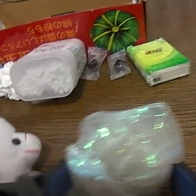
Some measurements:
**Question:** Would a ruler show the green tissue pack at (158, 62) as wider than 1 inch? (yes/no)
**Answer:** Yes.

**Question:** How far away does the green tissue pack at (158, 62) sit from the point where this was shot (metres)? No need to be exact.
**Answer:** Approximately 0.24 metres.

